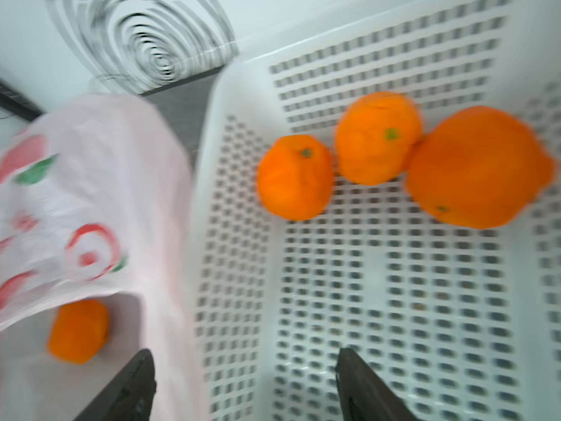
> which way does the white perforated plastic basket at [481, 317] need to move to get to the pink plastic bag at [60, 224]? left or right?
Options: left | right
left
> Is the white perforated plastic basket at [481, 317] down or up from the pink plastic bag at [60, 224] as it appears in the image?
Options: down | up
down
